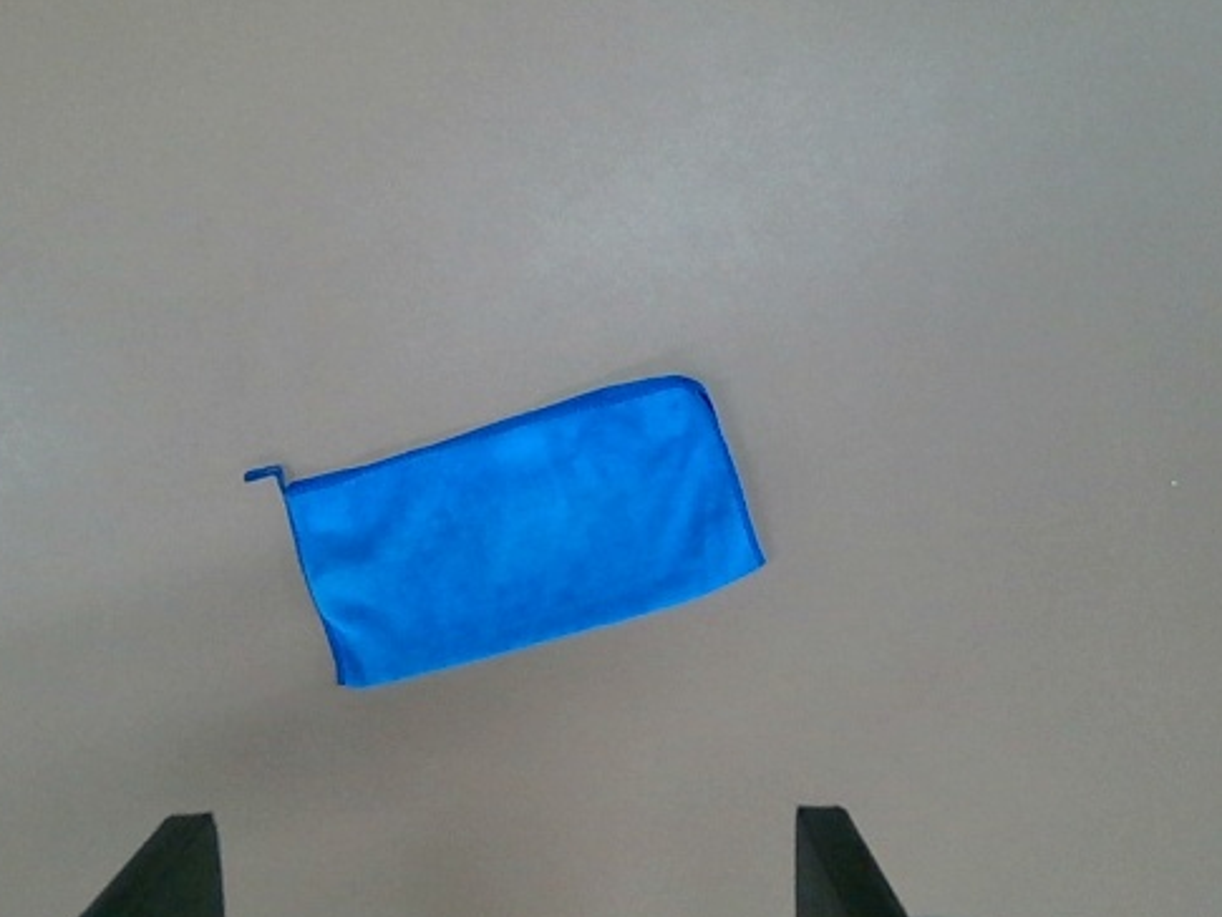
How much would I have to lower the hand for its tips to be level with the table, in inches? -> 19.1
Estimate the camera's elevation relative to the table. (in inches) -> 25.2
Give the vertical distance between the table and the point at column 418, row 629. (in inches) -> 0.0
